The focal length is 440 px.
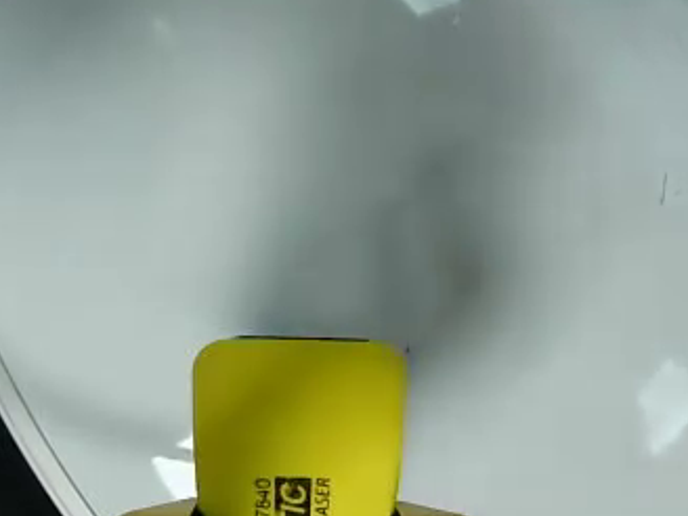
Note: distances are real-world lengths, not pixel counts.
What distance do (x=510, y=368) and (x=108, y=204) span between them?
18.5 cm

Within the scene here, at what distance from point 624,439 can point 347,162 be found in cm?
19.3

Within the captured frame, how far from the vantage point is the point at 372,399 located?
0.294 ft

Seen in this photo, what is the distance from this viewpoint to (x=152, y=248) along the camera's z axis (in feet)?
0.547

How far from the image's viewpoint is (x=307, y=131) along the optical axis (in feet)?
0.581

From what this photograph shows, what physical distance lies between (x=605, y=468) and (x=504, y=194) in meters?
0.146

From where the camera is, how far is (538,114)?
189 millimetres

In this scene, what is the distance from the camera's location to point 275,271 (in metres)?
0.171

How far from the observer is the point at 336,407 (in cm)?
8.8

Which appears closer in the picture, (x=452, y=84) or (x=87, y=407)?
(x=87, y=407)

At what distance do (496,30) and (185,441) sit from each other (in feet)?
0.781

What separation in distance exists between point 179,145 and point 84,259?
2.45 inches

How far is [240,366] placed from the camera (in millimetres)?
87

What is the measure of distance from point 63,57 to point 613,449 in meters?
0.337

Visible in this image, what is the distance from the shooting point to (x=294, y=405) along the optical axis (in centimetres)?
8.7

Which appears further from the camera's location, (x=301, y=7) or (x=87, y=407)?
(x=301, y=7)

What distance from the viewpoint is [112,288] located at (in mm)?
164

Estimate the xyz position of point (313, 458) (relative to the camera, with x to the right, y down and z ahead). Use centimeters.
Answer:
(-0.6, 4.3, 8.9)

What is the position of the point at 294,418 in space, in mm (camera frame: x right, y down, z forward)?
(-10, 33, 87)

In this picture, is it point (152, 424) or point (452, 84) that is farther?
point (452, 84)

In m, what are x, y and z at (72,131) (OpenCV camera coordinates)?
(-0.120, -0.062, 0.168)
